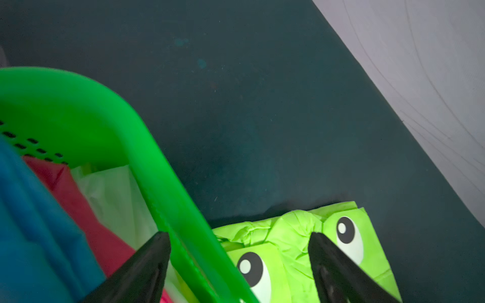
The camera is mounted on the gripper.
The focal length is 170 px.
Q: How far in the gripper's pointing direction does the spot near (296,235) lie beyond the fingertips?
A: Looks like 6.7 centimetres.
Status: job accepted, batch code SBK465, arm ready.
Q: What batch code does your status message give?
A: SBK465
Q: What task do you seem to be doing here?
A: You seem to be moving folded items between the basket and the dark surface.
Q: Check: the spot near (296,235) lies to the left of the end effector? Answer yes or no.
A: No
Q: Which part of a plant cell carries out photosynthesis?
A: The chloroplast carries out photosynthesis.
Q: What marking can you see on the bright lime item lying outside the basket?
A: It has big cartoon eyes, white with black pupils.
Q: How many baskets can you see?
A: You can see one basket.
